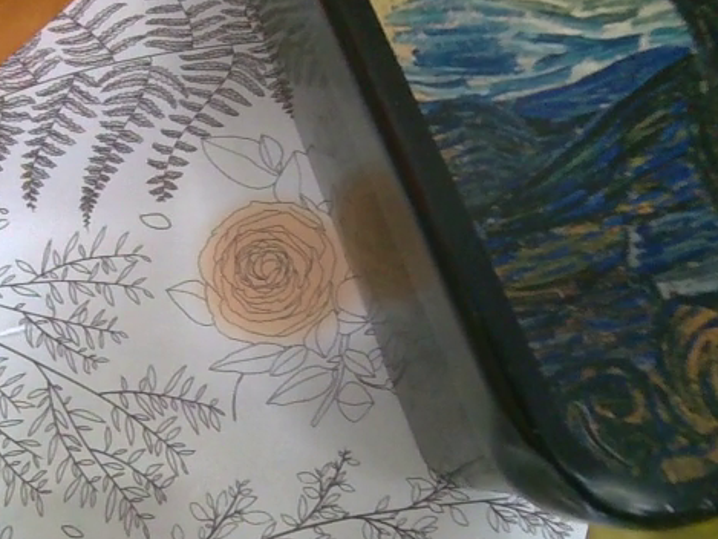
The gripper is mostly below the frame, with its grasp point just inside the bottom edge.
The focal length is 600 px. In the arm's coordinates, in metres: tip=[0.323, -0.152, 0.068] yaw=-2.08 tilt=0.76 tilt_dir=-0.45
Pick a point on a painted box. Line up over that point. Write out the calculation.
Painted box: pixel (538, 111)
Going straight down, the gripper lands at: (299, 519)
Offset right in the image: about 0.035 m
Offset up in the image: about 0.050 m
Image right, in the arm's axes = (cos(yaw), sin(yaw)) = (cos(-2.08), sin(-2.08)) = (-0.487, -0.873)
Image up, in the arm's axes = (-sin(yaw), cos(yaw)) = (0.873, -0.487)
Move = offset right * image right + offset up * image up = 0.035 * (-0.487, -0.873) + 0.050 * (0.873, -0.487) = (0.027, -0.055) m
New position = tip + move = (0.323, -0.152) + (0.027, -0.055) = (0.350, -0.207) m
Distance to move = sqrt(0.027^2 + (-0.055)^2) = 0.061 m
Already lined up (within 0.02 m)? 0.061 >= 0.02, so no
